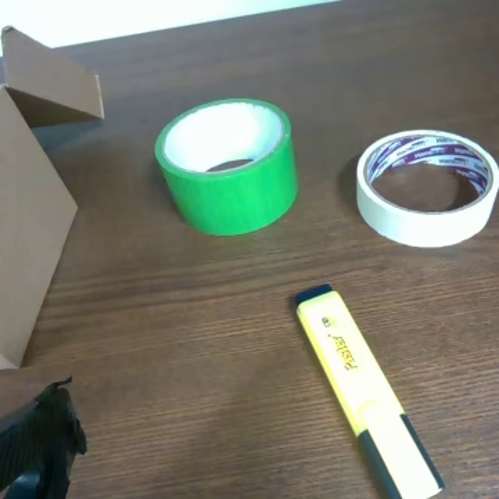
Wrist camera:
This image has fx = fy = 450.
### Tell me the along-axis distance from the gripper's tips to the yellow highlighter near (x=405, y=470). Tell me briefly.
Around 58 millimeters forward.

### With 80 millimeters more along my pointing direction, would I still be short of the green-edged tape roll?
yep

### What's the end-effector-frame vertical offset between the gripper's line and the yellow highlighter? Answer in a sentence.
Move 89 millimeters down.

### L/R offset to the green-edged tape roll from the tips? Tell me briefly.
42 millimeters left or so.

